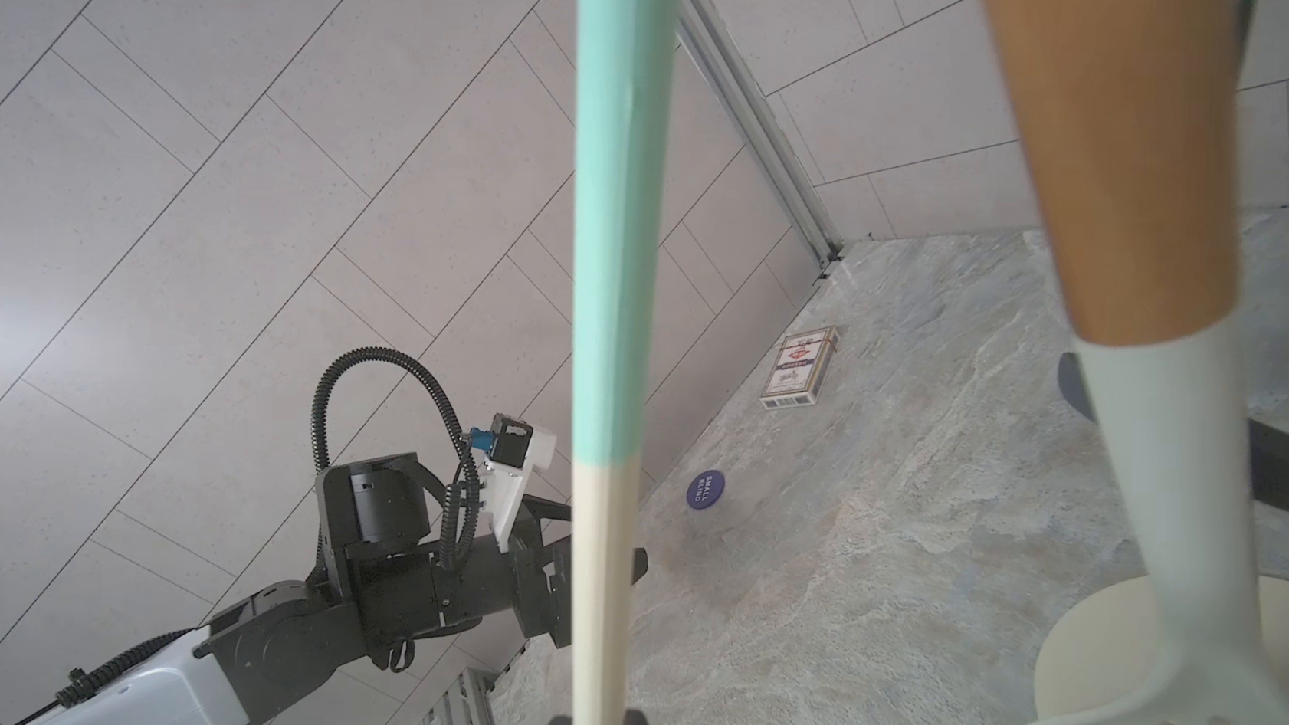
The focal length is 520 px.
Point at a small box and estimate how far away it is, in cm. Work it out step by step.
Position in the image: (803, 357)
Endpoints: (785, 406), (812, 331)
Size in the image = sqrt((812 - 785)^2 + (406 - 331)^2) = 80 px
Physical size: about 9.4 cm
Distance = focal length * physical size / size in the image = 520 * 9.4 / 80 = 61.1 cm
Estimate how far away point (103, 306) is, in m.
0.49
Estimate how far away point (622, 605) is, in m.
0.07
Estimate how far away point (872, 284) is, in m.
0.60
